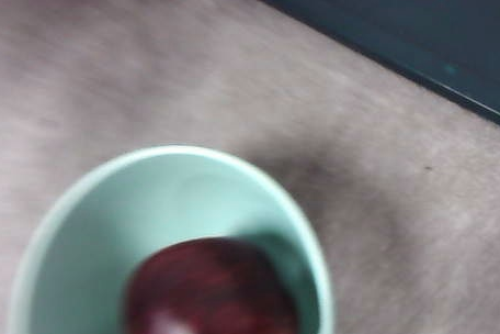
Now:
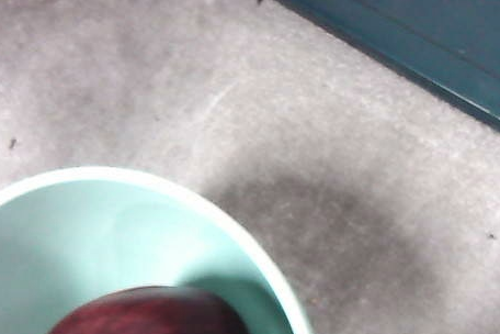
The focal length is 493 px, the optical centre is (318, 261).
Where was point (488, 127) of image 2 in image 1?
[423, 87]
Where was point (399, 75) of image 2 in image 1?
[356, 51]
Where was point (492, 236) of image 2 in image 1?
[429, 168]
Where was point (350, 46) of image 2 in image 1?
[318, 32]
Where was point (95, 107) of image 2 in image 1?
[118, 89]
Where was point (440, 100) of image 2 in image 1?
[386, 68]
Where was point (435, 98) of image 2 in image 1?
[383, 67]
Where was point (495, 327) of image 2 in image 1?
[432, 235]
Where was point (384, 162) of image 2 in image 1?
[347, 118]
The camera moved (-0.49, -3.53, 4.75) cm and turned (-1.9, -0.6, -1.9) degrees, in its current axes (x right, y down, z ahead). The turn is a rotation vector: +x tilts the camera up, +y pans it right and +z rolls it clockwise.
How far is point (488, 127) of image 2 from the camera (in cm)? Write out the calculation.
Match in image 1: (423, 87)
Lens distortion: small
With the camera's turn undone = (423, 87) rotated by (1.9, 0.6, 1.9) degrees = (436, 72)
Disparity in y = 72 - 127 = -55 px
Pixels from centre = 72 - 261 = -189 px
Depth = (focal length * move down - pixels from centre * move ahead) / disparity = (493 * (-3.53) - (-189) * 4.75) / (-55) = (-1740.29 - (-897.75)) / (-55) = -842.54 / (-55) = 15.3 cm
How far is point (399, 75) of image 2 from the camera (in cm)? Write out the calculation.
Match in image 1: (356, 51)
Lens distortion: small
With the camera's turn undone = (356, 51) rotated by (1.9, 0.6, 1.9) degrees = (369, 33)
Disparity in y = 33 - 75 = -42 px
Pixels from centre = 33 - 261 = -228 px
Depth = (focal length * move down - pixels from centre * move ahead) / disparity = (493 * (-3.53) - (-228) * 4.75) / (-42) = (-1740.29 - (-1083)) / (-42) = -657.29 / (-42) = 15.6 cm
